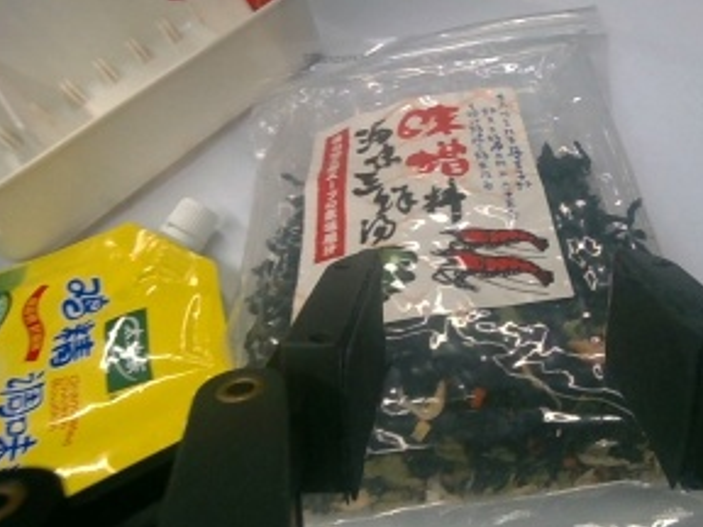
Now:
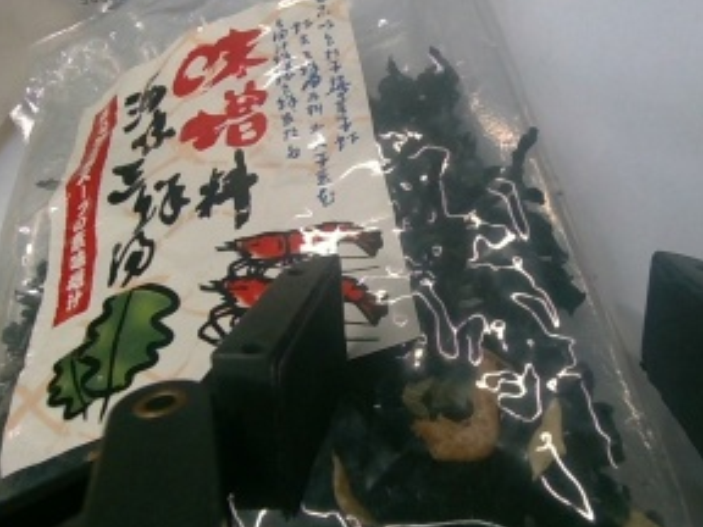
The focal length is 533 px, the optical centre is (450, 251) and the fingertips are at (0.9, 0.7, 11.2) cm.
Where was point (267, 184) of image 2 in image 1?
[472, 200]
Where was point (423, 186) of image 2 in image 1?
[572, 220]
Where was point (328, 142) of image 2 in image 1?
[511, 184]
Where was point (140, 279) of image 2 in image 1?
[387, 242]
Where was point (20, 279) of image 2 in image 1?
[271, 233]
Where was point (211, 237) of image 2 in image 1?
[436, 225]
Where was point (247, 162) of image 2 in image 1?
[458, 185]
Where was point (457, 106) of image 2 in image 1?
[591, 177]
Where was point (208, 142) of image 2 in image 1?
[428, 170]
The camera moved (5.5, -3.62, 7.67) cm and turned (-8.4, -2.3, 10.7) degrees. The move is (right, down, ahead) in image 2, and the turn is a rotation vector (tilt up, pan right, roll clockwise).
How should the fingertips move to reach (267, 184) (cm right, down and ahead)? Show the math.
Match in image 1: (472, 200)
Lens distortion: small
Corrected for the turn = (472, 200) rotated by (8.4, 2.3, -10.7) degrees = (477, 114)
Parallax in x = 477 - 267 = 210 px
Pixels from centre = 477 - 450 = 27 px
Depth = (focal length * move right - pixels from centre * move ahead) / parallax = (533 * 5.5 - 27 * 7.67) / 210 = (2931.5 - 207.09) / 210 = 2724.41 / 210 = 13.0 cm
Right of the camera = (x - centre x) * depth / focal length = (267 - 450) * 13.0 / 533 = -4.5 cm
Down from the camera = (y - centre y) * depth / focal length = (184 - 251) * 13.0 / 533 = -1.6 cm
From the fingertips = (right, down, depth) - fingertips = (-4.5, -1.6, 13.0) - (0.9, 0.7, 11.2) = (-5.4, -2.3, 1.8) cm
Between the fingers? no
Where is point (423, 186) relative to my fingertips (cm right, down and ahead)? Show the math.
Match in image 1: (572, 220)
Lens distortion: small
Corrected for the turn = (572, 220) rotated by (8.4, 2.3, -10.7) degrees = (582, 115)
Parallax in x = 582 - 423 = 159 px
Pixels from centre = 582 - 450 = 132 px
Depth = (focal length * move right - pixels from centre * move ahead) / parallax = (533 * 5.5 - 132 * 7.67) / 159 = (2931.5 - 1012.44) / 159 = 1919.06 / 159 = 12.1 cm
Right of the camera = (x - centre x) * depth / focal length = (423 - 450) * 12.1 / 533 = -0.6 cm
Down from the camera = (y - centre y) * depth / focal length = (186 - 251) * 12.1 / 533 = -1.5 cm
From the fingertips = (right, down, depth) - fingertips = (-0.6, -1.5, 12.1) - (0.9, 0.7, 11.2) = (-1.5, -2.2, 0.9) cm
Between the fingers? maybe
